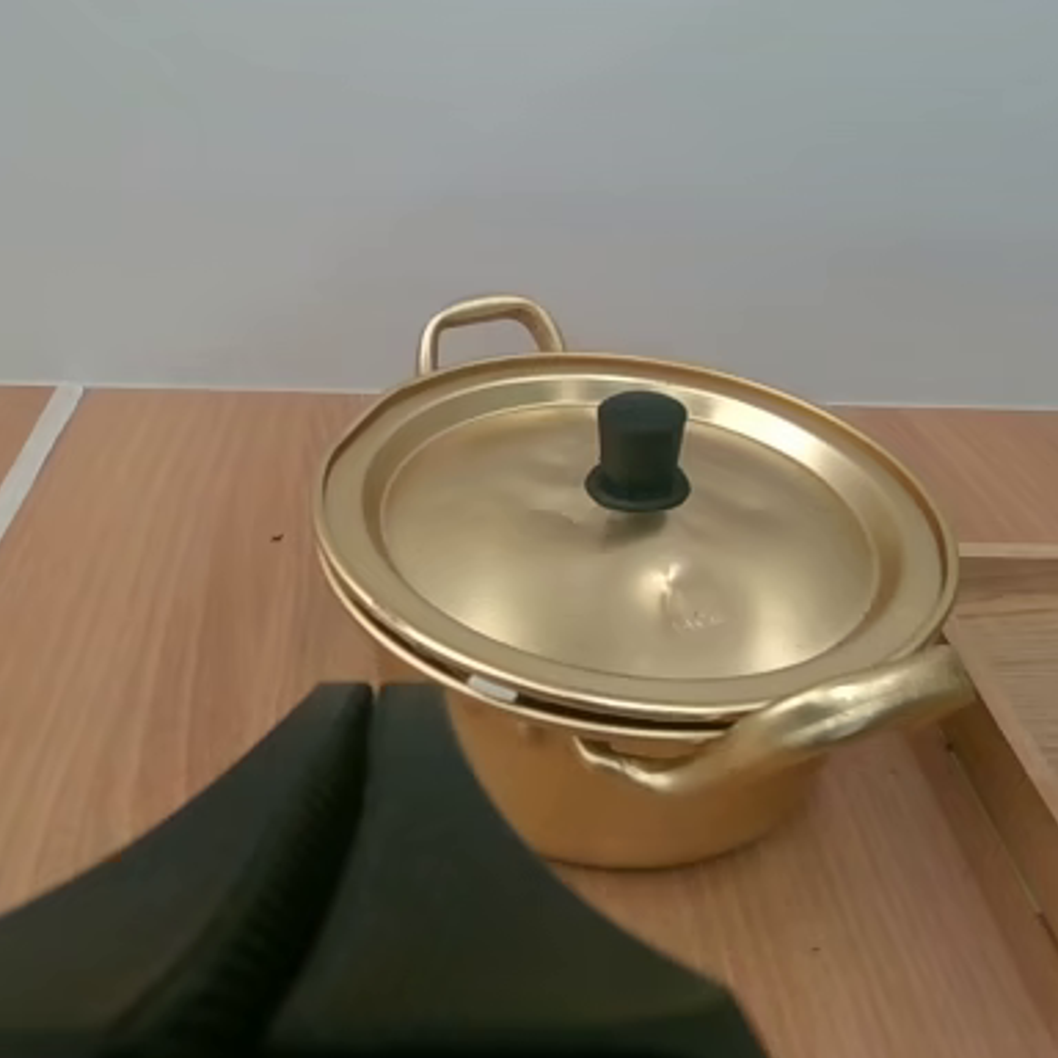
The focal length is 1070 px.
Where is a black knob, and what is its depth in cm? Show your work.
Position in the image: (637, 447)
Opposite edges: (637, 389), (637, 513)
Apparent span = 513 − 389 = 124 px
Real span ≈ 3.3 cm
Distance = focal length × real span / apparent span = 1070 × 3.3 / 124 = 28.5 cm
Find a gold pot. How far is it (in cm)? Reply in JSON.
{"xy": [654, 632], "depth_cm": 24.7}
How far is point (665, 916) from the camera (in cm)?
26.3
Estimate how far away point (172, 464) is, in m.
0.434
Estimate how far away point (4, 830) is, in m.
0.275
